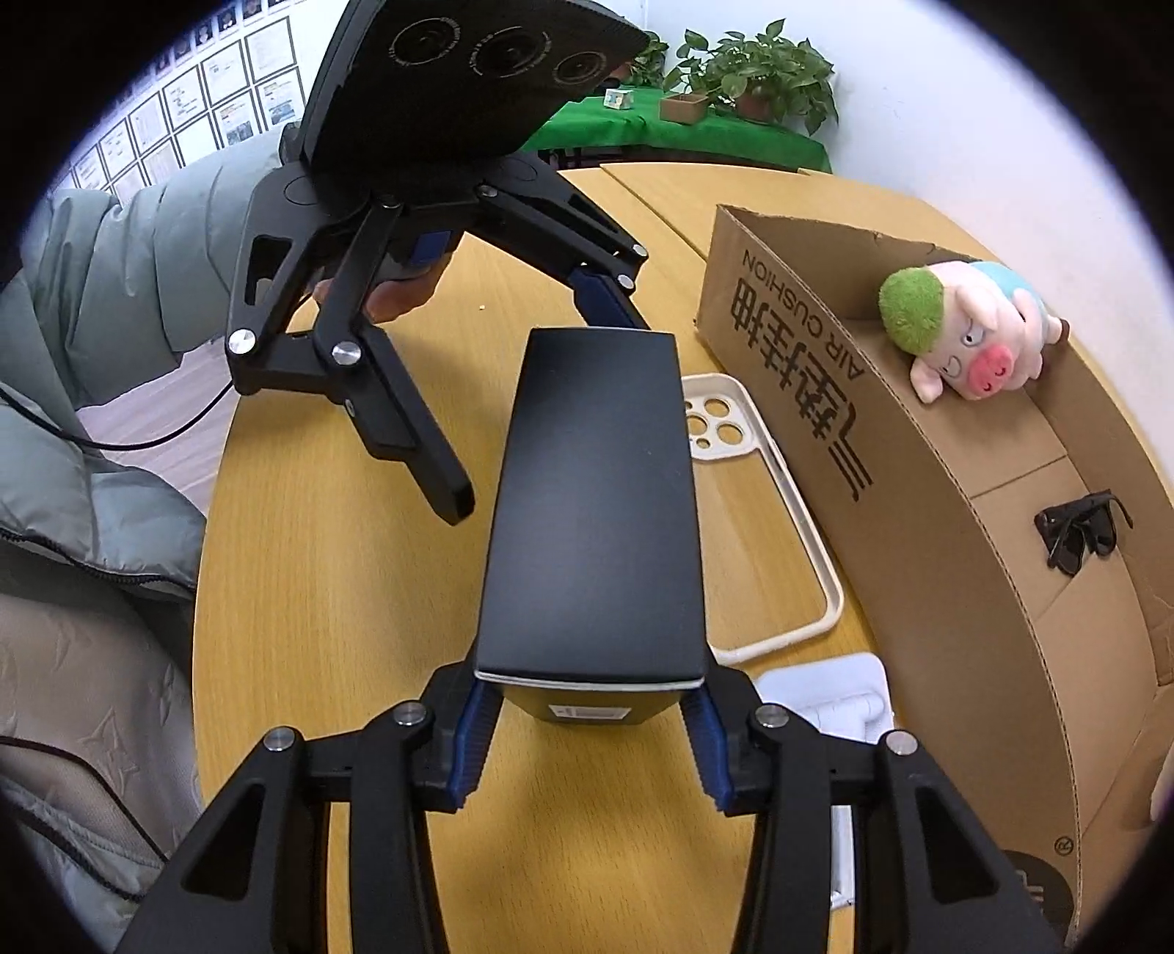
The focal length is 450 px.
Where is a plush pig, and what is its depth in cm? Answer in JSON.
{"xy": [952, 332], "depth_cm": 20.0}
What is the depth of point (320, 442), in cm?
22.6
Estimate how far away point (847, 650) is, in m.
0.166
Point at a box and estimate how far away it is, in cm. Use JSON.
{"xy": [593, 601], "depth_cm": 7.9}
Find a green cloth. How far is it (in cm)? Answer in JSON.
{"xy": [585, 124], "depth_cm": 69.5}
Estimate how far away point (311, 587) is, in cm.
18.2
